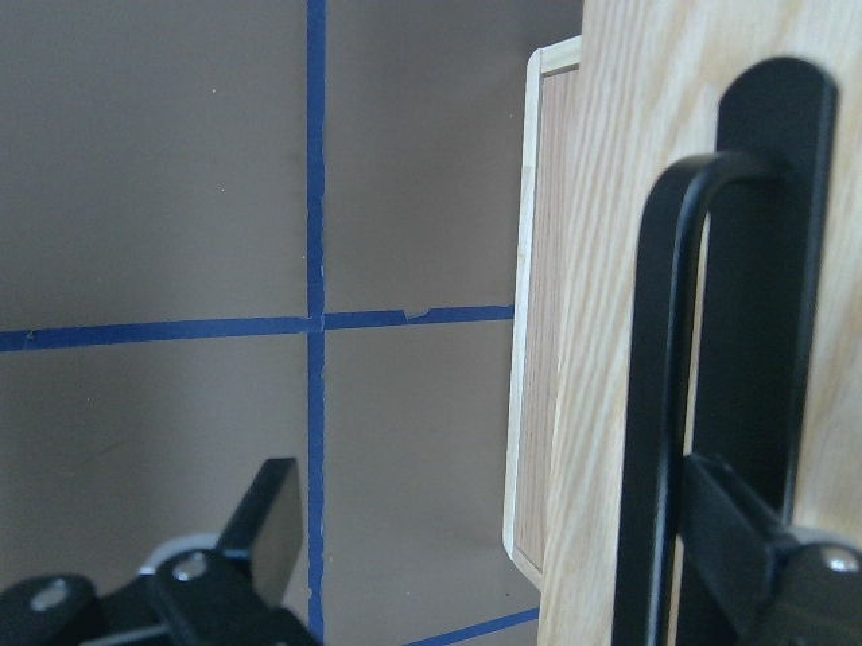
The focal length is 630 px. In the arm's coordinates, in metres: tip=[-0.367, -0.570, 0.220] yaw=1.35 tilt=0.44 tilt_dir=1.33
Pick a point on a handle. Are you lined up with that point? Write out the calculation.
Handle: at (660, 405)
Going straight down, the gripper lands at: (305, 317)
Offset right in the picture ≈ 0.025 m
Offset up in the picture ≈ 0.024 m (measured parallel to the ground, though from here the point appears below the landing spot)
Picture right, in the arm's axes = (cos(yaw), sin(yaw)) = (cos(1.35), sin(1.35)) = (0.219, 0.976)
Picture up, in the arm's axes = (-sin(yaw), cos(yaw)) = (-0.976, 0.219)
Move = offset right * picture right + offset up * picture up = 0.025 * (0.219, 0.976) + 0.024 * (-0.976, 0.219) = (-0.018, 0.030) m
Goal = tip + move = (-0.367, -0.570) + (-0.018, 0.030) = (-0.385, -0.540) m
Distance to move = sqrt((-0.018)^2 + 0.030^2) = 0.035 m
Lined up (within 0.02 m)? 0.035 >= 0.02, so no
